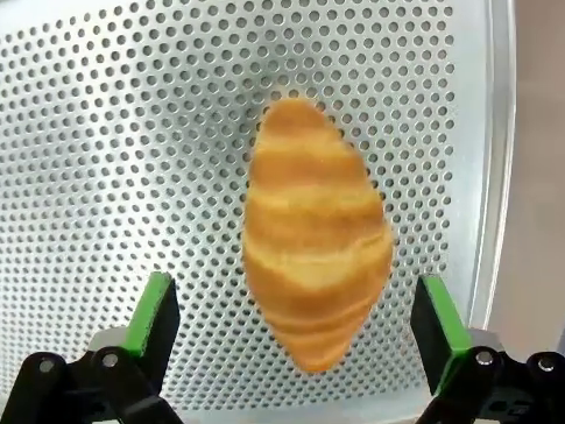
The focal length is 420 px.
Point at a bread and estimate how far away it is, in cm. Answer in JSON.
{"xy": [316, 232], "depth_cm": 16.6}
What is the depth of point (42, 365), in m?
0.081
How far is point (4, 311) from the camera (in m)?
0.226
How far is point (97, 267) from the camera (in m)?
0.216
